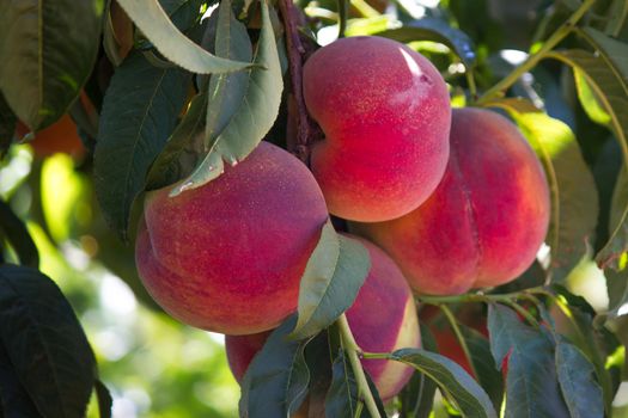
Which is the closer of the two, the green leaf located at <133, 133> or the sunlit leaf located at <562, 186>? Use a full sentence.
Comparing the green leaf located at <133, 133> with the sunlit leaf located at <562, 186>, the nearer to the camera is the green leaf.

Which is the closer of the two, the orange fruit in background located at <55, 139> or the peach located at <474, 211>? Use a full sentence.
Comparing the orange fruit in background located at <55, 139> with the peach located at <474, 211>, the nearer to the camera is the peach.

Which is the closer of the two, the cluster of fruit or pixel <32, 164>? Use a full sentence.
Comparing the cluster of fruit with pixel <32, 164>, the nearer to the camera is the cluster of fruit.

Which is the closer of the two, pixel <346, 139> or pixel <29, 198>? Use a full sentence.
Comparing pixel <346, 139> with pixel <29, 198>, the nearer to the camera is pixel <346, 139>.

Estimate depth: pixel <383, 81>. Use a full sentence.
The camera depth at pixel <383, 81> is 65.7 centimetres.

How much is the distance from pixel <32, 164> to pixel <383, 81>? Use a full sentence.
Going straight from pixel <32, 164> to pixel <383, 81> covers 36.9 centimetres.

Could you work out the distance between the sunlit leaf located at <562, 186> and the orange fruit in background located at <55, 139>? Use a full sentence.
The 3D distance between the sunlit leaf located at <562, 186> and the orange fruit in background located at <55, 139> comes to 27.1 centimetres.

